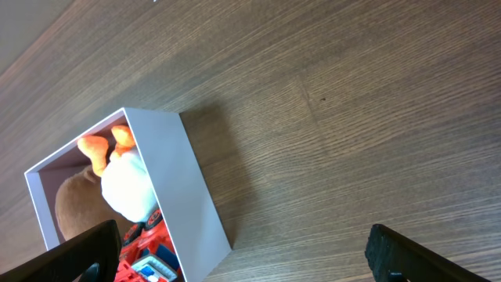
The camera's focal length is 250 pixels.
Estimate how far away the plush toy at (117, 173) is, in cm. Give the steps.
Real size ≈ 10.5 cm
Endpoints: (104, 138), (137, 222)
Apparent size = √((137 - 104)² + (222 - 138)²) = 90 px
Depth = focal length × real size / apparent size = 250 × 10.5 / 90 = 29.2 cm
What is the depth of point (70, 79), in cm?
42.0
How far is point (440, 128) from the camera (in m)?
0.236
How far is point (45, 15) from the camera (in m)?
0.436
